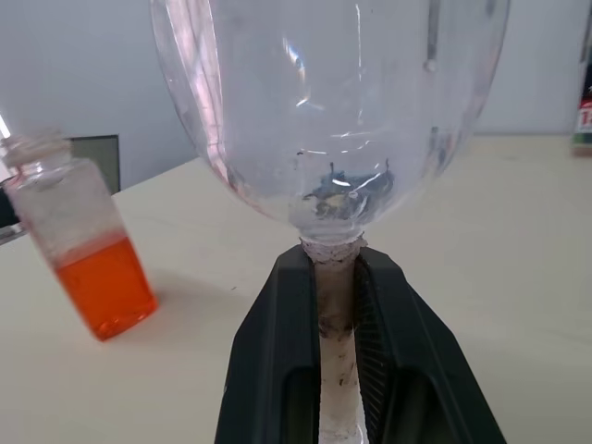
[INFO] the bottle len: 16.3 cm
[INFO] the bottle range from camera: 26.5 cm
